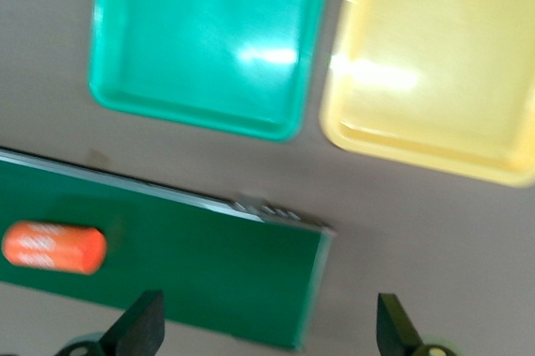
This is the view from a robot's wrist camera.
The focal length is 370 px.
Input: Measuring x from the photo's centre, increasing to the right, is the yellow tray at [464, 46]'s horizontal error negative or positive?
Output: positive
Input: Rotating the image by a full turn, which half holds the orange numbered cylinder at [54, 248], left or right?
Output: left
